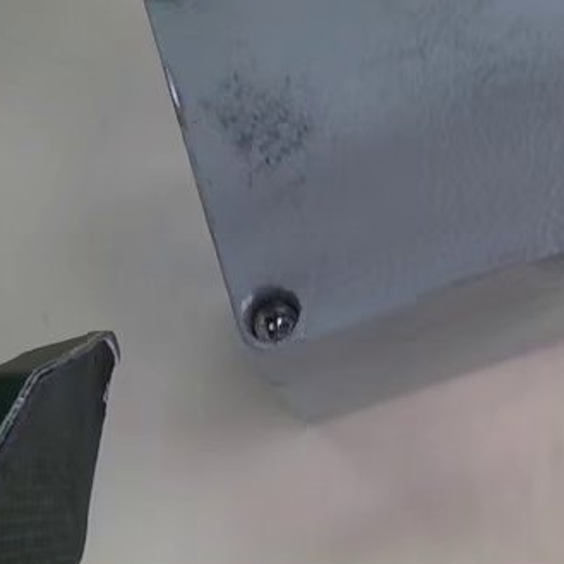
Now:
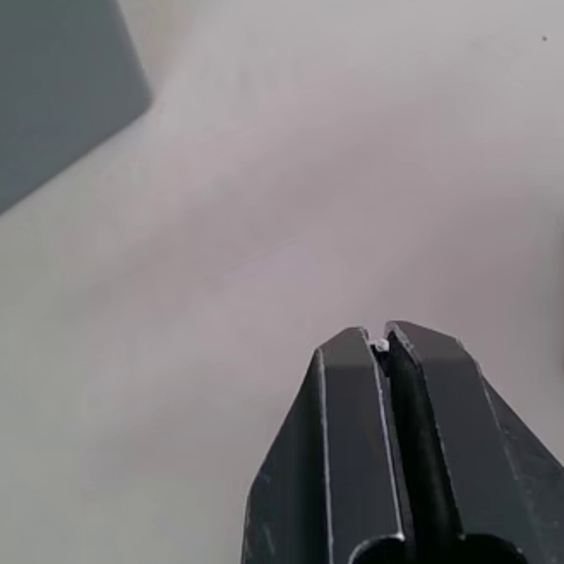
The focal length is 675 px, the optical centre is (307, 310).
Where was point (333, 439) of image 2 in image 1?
on the gripper
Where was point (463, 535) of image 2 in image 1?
on the gripper
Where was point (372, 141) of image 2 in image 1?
out of view
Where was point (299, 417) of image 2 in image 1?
on the gripper
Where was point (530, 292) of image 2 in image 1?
out of view
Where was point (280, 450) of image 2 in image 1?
on the gripper
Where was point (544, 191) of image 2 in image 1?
out of view
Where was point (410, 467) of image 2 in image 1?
on the gripper
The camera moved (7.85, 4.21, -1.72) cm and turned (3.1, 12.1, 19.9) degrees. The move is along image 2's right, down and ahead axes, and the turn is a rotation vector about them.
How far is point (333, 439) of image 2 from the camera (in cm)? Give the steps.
Match in image 1: it moves with the camera, so can't triangulate
Estimated depth ≈ 6.8 cm
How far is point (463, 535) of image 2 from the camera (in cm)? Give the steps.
Match in image 1: it moves with the camera, so can't triangulate
Estimated depth ≈ 5.9 cm
